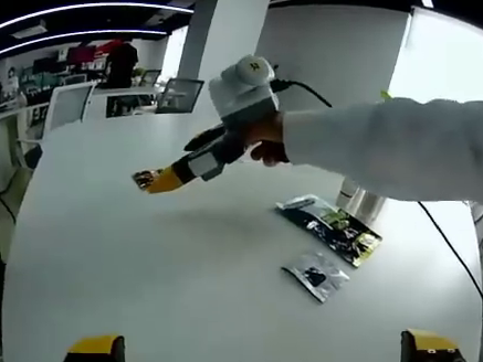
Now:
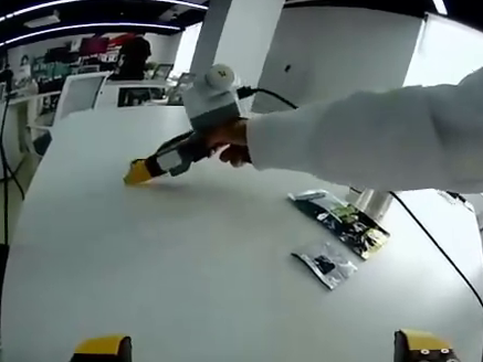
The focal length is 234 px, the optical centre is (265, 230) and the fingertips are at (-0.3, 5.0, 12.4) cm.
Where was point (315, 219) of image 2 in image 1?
[305, 228]
